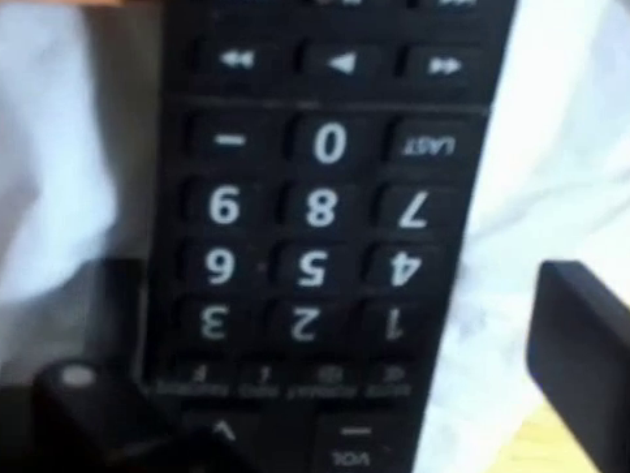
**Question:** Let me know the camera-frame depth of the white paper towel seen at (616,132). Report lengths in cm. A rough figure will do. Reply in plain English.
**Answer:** In this image, the depth of the white paper towel seen at (616,132) is roughly 18cm.

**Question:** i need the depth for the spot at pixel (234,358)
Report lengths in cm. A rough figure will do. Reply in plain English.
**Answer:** The z-distance from the camera to the spot at pixel (234,358) is 16cm.

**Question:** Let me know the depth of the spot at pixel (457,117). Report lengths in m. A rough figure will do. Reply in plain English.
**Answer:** The distance between the lens and the spot at pixel (457,117) is 0.15m.

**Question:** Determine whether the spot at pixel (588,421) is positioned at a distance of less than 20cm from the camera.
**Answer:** yes

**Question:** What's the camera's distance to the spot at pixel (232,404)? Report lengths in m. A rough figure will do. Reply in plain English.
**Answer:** The spot at pixel (232,404) has a depth from the camera of 0.16m.

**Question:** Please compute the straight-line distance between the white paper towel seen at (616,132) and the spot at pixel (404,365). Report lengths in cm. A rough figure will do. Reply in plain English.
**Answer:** Measured point to point, the white paper towel seen at (616,132) and the spot at pixel (404,365) are 6cm apart.

